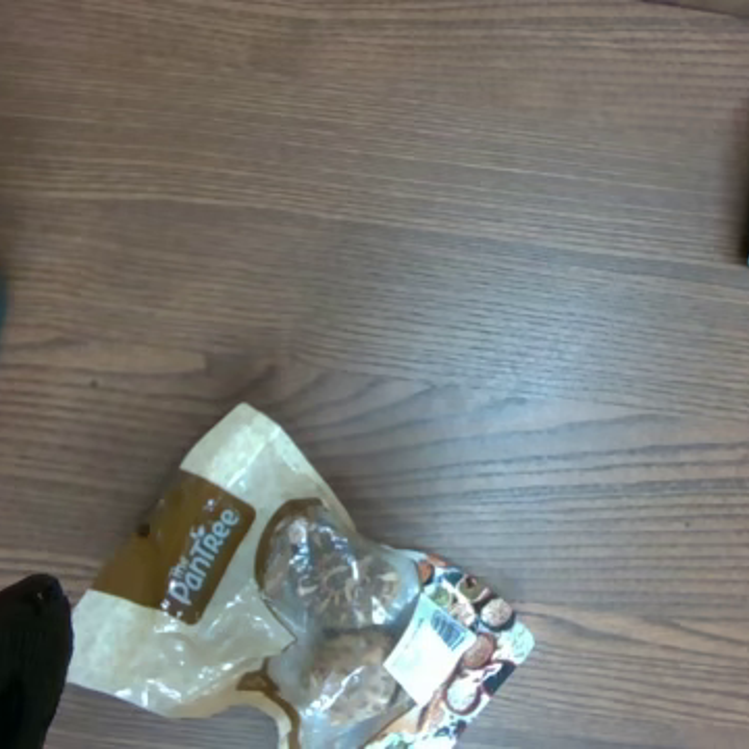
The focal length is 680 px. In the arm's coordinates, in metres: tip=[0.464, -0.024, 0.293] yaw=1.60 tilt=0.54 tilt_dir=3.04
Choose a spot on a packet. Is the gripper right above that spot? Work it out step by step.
Packet: at (254, 610)
Going straight down, the gripper lands at: (373, 475)
Error right in the picture ≈ -0.062 m
Error up in the picture ≈ -0.069 m
Picture right, in the arm's axes = (cos(yaw), sin(yaw)) = (cos(1.60), sin(1.60)) = (-0.029, 1.000)
Picture up, in the arm's axes = (-sin(yaw), cos(yaw)) = (-1.000, -0.029)
Move = error right × picture right + error up × picture up = -0.062 × (-0.029, 1.000) + (-0.069) × (-1.000, -0.029) = (0.071, -0.060) m
Goal = tip + move = (0.464, -0.024) + (0.071, -0.060) = (0.535, -0.084) m
Length of the move = √(0.071² + (-0.060)²) = 0.093 m
Lined up (within 0.02 m)? 0.093 ≥ 0.02, so no
